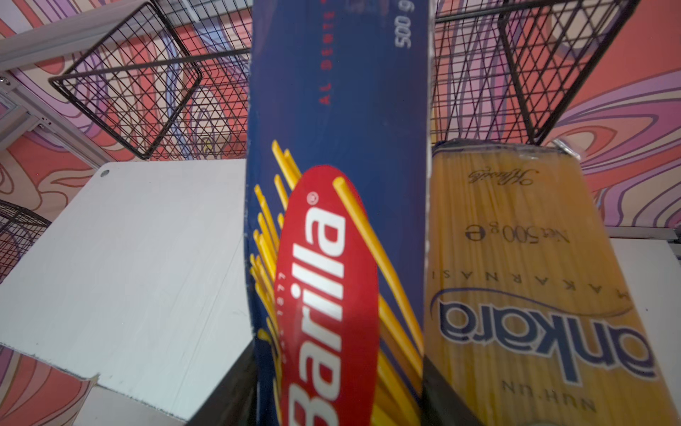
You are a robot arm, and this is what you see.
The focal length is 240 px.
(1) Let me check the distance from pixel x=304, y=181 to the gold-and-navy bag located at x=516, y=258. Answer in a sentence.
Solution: It comes to 11.6 cm.
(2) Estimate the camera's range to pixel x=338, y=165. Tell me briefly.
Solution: About 6.2 cm from the camera.
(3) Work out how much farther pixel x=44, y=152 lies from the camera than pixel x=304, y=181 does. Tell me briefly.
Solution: 44.2 cm behind.
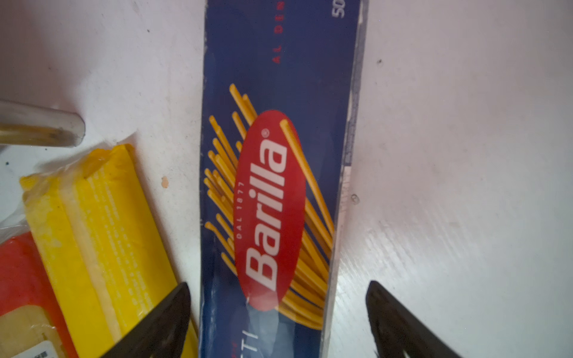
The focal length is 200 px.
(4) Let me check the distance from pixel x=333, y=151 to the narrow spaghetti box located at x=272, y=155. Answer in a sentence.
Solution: It comes to 2.5 cm.
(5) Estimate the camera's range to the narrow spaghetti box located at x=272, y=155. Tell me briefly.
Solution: About 8.4 cm from the camera.
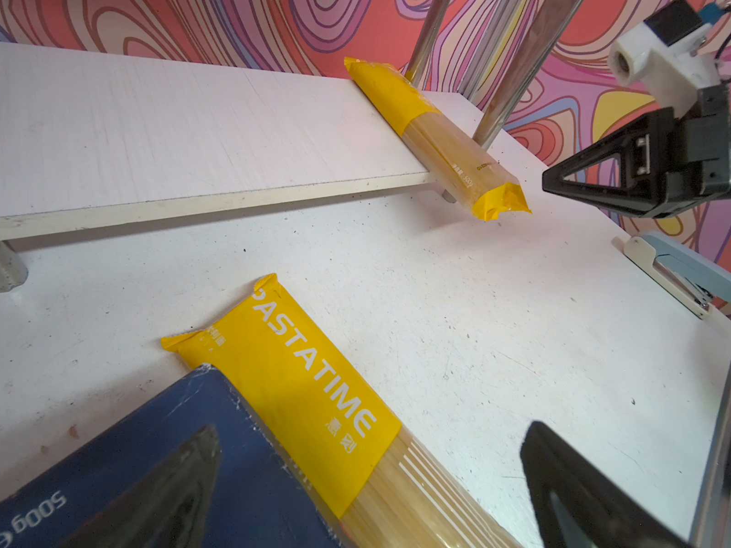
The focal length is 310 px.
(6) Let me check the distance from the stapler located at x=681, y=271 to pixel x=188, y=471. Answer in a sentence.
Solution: It comes to 67.1 cm.
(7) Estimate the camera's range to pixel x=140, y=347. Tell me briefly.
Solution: About 21.3 cm from the camera.
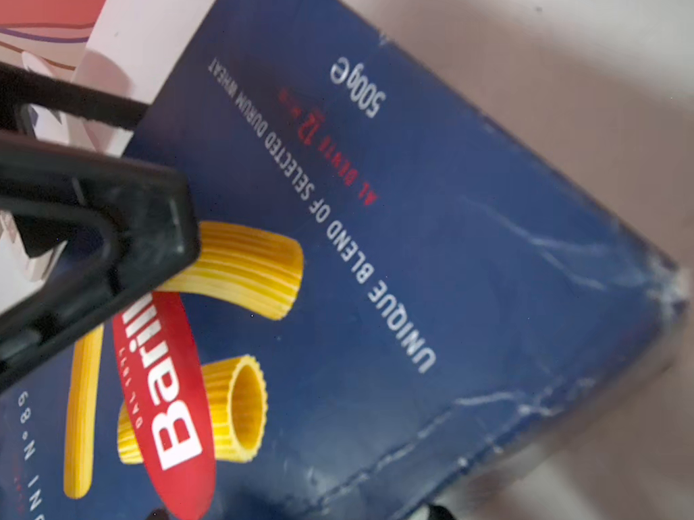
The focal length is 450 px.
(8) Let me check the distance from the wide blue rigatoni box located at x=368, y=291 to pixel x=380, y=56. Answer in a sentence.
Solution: It comes to 4.7 cm.
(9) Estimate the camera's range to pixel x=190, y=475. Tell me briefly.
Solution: About 10.1 cm from the camera.
